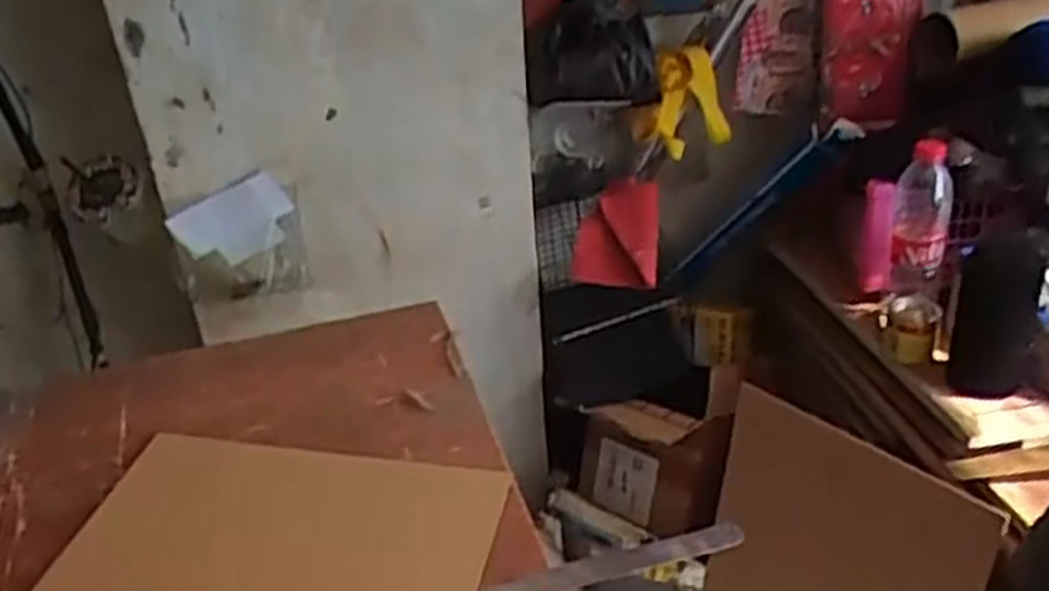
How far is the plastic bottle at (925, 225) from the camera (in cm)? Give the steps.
Opposite edges: (928, 138), (917, 291)
Actual size ≈ 17.0 cm
Size in the image = sqrt((928 - 917)^2 + (291 - 138)^2) = 153 px
Focal length ≈ 1000 px
Distance from the camera = focal length * actual size / size in the image = 1000 * 17.0 / 153 = 111.1 cm
